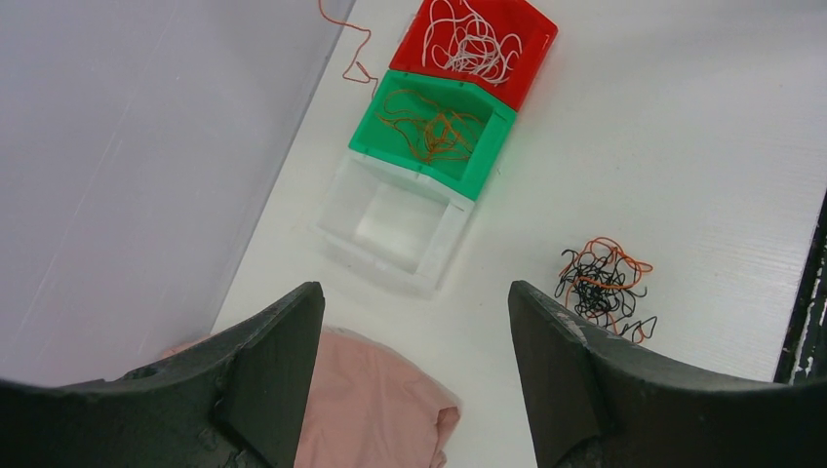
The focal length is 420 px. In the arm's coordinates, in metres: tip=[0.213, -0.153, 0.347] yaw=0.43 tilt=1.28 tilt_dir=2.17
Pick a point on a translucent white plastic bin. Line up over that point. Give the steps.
Translucent white plastic bin: pixel (391, 214)
Going straight down, the gripper lands at: (584, 351)
Gap right in the picture ≈ -0.230 m
Gap up in the picture ≈ 0.196 m
Picture right, in the arm's axes = (cos(yaw), sin(yaw)) = (cos(0.43), sin(0.43)) = (0.909, 0.417)
Picture up, in the arm's axes = (-sin(yaw), cos(yaw)) = (-0.417, 0.909)
Move = gap right · picture right + gap up · picture up = -0.230 · (0.909, 0.417) + 0.196 · (-0.417, 0.909) = (-0.291, 0.082) m
New position = tip + move = (0.213, -0.153) + (-0.291, 0.082) = (-0.078, -0.071) m
Length of the move = √((-0.291)² + 0.082²) = 0.302 m
Lined up to begin with (within 0.02 m)? 0.302 ≥ 0.02, so no
